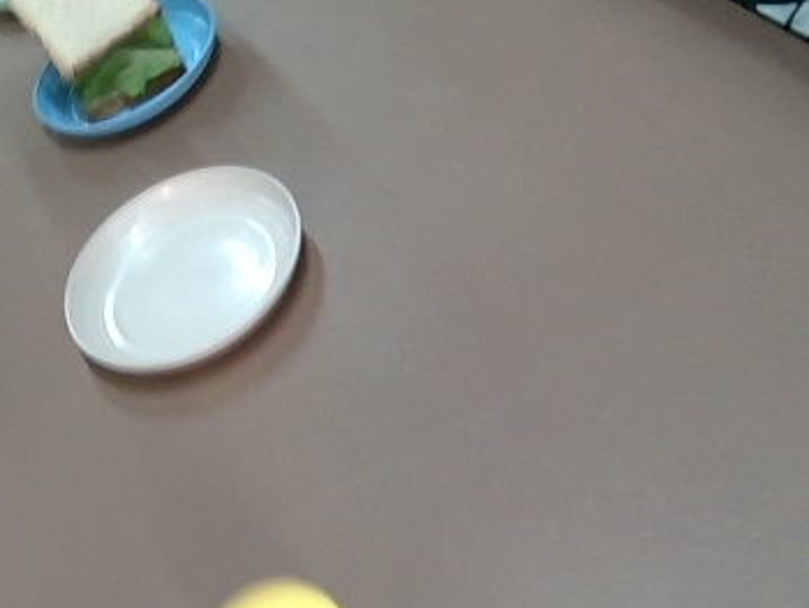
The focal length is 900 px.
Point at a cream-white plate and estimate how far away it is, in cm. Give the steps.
Position in the image: (183, 271)
Endpoints: (71, 327), (296, 215)
Span in pixels = √((296 − 71)² + (327 − 215)²) = 251 px
True span ≈ 19.6 cm
Depth = focal length × true span / span in pixels = 900 × 19.6 / 251 = 70.3 cm
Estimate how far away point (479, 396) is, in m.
0.560
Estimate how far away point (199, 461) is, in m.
0.608
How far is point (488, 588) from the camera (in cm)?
49.4
